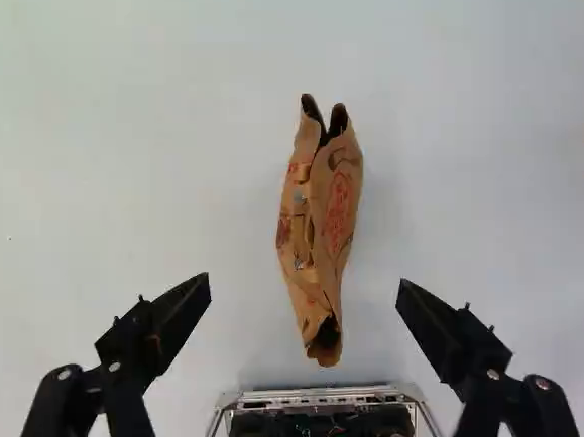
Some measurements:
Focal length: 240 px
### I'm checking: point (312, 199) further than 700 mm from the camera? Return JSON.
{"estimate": false}

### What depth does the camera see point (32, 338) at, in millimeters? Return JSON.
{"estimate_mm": 730}

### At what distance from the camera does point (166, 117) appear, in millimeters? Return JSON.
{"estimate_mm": 633}

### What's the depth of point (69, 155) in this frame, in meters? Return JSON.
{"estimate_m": 0.658}

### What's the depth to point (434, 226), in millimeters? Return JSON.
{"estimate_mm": 633}

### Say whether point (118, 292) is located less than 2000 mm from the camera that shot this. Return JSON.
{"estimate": true}

